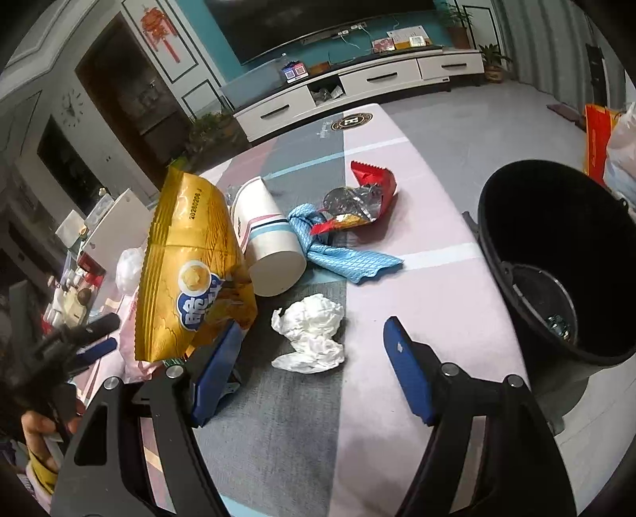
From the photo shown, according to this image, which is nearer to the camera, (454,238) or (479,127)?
(454,238)

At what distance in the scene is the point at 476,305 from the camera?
13.8 cm

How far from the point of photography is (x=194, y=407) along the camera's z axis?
6.3 centimetres

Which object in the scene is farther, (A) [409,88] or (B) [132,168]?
(B) [132,168]

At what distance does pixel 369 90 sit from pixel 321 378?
186.4 cm

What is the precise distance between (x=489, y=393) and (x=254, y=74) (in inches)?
78.97

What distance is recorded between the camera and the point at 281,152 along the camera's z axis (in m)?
0.43

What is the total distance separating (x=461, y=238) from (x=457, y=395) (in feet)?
0.48

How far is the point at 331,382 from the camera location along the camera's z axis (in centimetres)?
14.8

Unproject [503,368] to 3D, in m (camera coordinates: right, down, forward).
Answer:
(0.115, 0.067, 0.105)

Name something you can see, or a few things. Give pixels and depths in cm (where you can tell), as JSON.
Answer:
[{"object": "red foil wrapper", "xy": [366, 198], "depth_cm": 18.6}, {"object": "tipped paper cup", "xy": [266, 242], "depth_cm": 17.8}, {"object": "yellow chip bag", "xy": [190, 271], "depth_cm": 11.9}, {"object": "crumpled white tissue", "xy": [312, 336], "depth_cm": 15.0}, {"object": "black bin", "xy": [557, 259]}, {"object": "blue cloth", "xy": [338, 254], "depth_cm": 20.2}]

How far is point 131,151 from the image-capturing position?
2.02 metres

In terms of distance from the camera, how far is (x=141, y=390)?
6.5cm

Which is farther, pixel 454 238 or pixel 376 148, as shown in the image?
pixel 376 148

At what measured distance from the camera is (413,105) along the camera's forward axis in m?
1.34

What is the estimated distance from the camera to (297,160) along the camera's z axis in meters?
0.38

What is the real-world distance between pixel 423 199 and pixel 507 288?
0.12 m

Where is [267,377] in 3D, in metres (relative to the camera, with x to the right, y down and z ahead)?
(-0.036, 0.090, 0.167)
